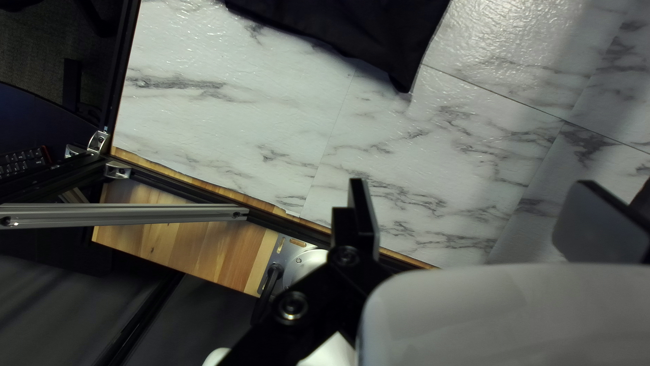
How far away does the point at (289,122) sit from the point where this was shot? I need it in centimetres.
52.6 cm

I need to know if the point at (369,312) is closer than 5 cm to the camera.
No

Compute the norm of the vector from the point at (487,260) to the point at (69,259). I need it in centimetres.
90.4 cm

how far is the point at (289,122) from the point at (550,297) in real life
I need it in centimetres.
47.6 cm

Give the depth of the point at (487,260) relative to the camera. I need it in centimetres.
57.8 cm

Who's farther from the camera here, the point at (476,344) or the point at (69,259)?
The point at (69,259)

